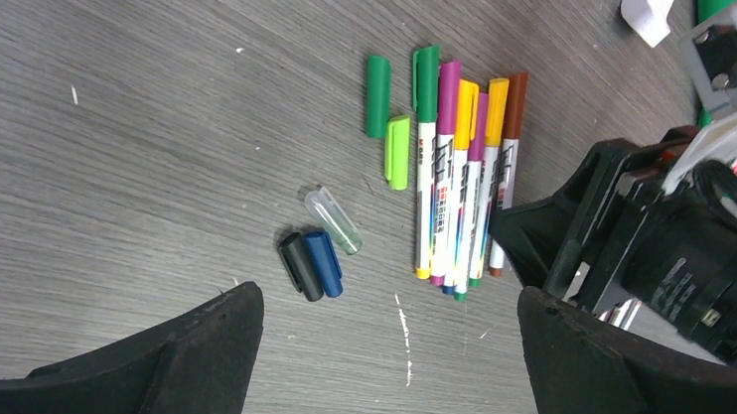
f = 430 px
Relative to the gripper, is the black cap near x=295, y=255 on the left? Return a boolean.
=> true
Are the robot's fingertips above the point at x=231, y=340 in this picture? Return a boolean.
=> True.
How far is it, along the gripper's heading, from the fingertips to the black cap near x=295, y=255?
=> Approx. 6.0cm.
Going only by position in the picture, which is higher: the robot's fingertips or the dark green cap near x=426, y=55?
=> The dark green cap near x=426, y=55 is higher in the picture.
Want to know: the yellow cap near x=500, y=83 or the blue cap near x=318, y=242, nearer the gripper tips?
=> The answer is the blue cap.
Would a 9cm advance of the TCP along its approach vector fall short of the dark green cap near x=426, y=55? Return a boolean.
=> true
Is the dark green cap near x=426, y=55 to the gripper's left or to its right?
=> I'm going with right.
